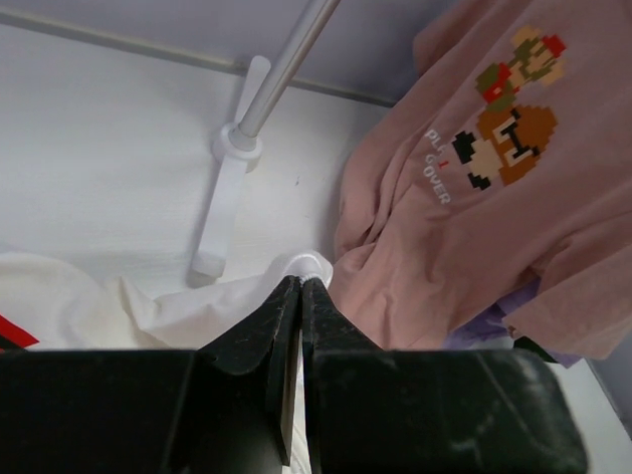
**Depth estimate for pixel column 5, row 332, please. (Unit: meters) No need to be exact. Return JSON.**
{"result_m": 0.24}

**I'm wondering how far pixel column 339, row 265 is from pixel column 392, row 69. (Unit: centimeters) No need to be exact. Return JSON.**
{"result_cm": 46}

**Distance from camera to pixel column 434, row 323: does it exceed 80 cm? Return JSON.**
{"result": false}

